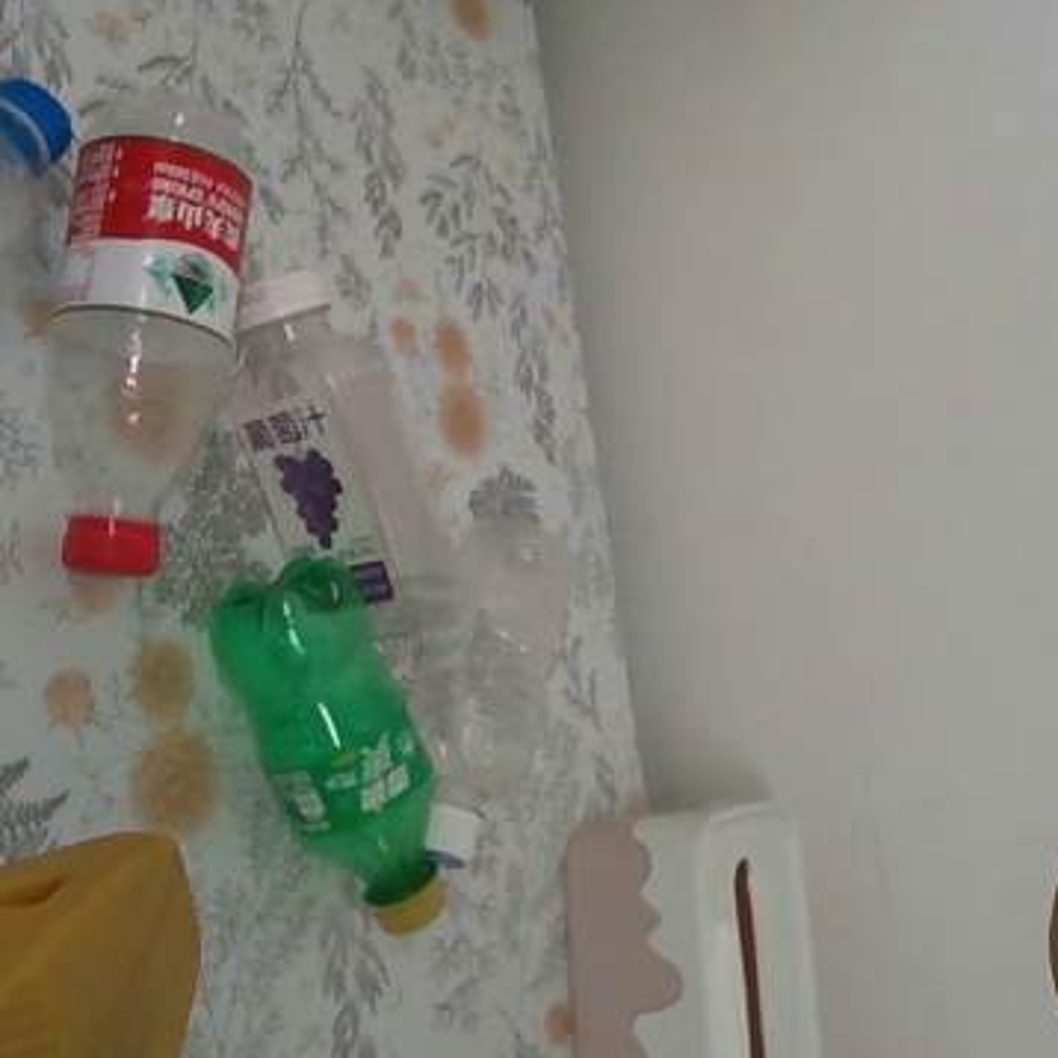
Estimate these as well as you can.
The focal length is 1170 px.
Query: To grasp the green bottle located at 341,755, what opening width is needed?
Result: 2.2 inches
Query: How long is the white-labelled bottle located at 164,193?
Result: 6.8 inches
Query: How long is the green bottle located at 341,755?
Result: 6.2 inches
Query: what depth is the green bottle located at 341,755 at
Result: 17.6 inches
